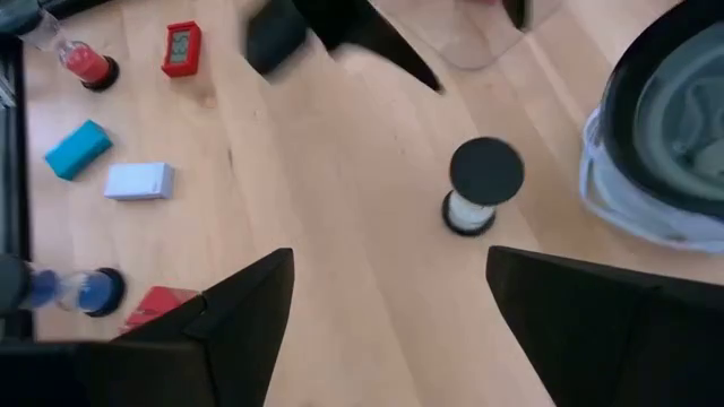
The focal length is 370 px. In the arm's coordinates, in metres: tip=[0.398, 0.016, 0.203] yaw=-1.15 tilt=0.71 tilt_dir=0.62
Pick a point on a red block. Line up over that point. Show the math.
Red block: at (164, 299)
Spot straight below the gripper: (417, 306)
Gap right in the image: about -0.193 m
Gap up in the image: about 0.004 m
Image right, in the arm's axes = (cos(yaw), sin(yaw)) = (cos(-1.15), sin(-1.15)) = (0.408, -0.913)
Image up, in the arm's axes = (-sin(yaw), cos(yaw)) = (0.913, 0.408)
Move = gap right * image right + gap up * image up = -0.193 * (0.408, -0.913) + 0.004 * (0.913, 0.408) = (-0.075, 0.178) m
Target = tip + move = (0.398, 0.016) + (-0.075, 0.178) = (0.323, 0.194) m
Length of the move = sqrt((-0.075)^2 + 0.178^2) = 0.193 m
Lined up to begin with (within 0.02 m)? 0.193 >= 0.02, so no
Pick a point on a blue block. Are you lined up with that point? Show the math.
Blue block: at (86, 143)
Spot straight below the gripper: (417, 306)
Gap right in the image: about -0.344 m
Gap up in the image: about 0.171 m
Image right, in the arm's axes = (cos(yaw), sin(yaw)) = (cos(-1.15), sin(-1.15)) = (0.408, -0.913)
Image up, in the arm's axes = (-sin(yaw), cos(yaw)) = (0.913, 0.408)
Move = gap right * image right + gap up * image up = -0.344 * (0.408, -0.913) + 0.171 * (0.913, 0.408) = (0.016, 0.384) m
Target = tip + move = (0.398, 0.016) + (0.016, 0.384) = (0.414, 0.400) m
Length of the move = sqrt(0.016^2 + 0.384^2) = 0.384 m
Lined up (within 0.02 m)? 0.384 >= 0.02, so no
